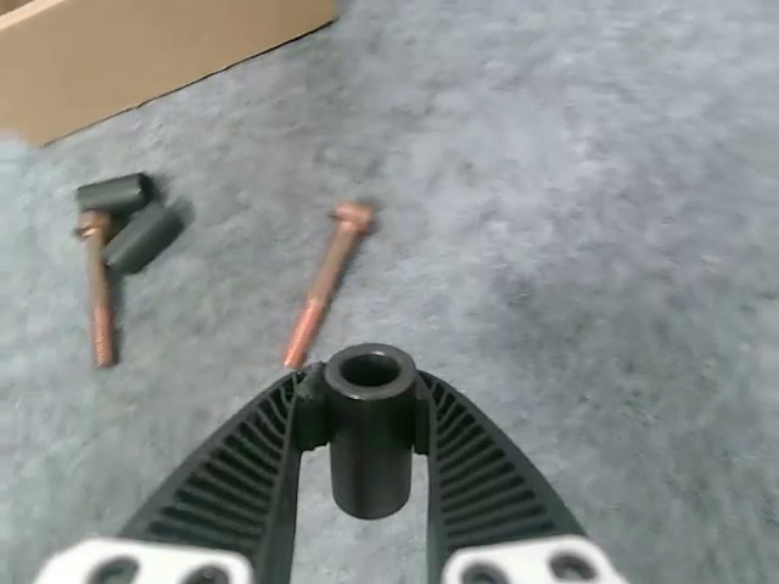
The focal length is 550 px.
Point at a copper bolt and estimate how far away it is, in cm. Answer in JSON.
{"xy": [93, 228], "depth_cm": 26.0}
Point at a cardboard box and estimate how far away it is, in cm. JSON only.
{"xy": [82, 61], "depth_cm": 26.2}
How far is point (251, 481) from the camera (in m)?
0.091
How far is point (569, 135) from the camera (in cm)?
24.0
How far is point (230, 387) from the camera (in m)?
0.237
